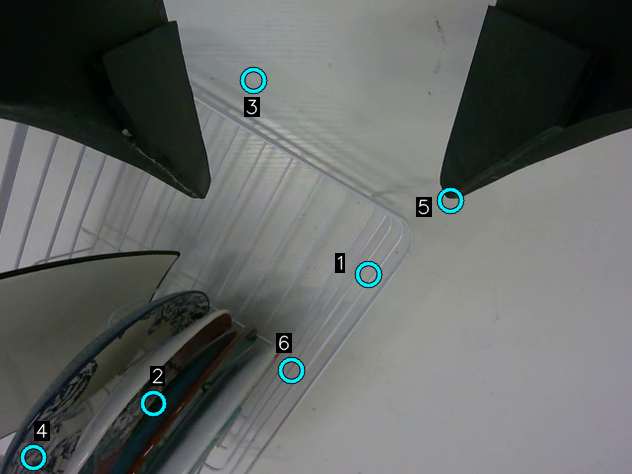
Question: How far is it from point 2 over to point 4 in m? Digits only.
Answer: 0.090

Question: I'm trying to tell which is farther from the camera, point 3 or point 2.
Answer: point 3

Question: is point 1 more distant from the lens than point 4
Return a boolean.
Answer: true

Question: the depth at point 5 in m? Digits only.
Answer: 0.354

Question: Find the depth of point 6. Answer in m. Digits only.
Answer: 0.434

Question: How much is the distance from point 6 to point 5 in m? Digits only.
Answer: 0.252

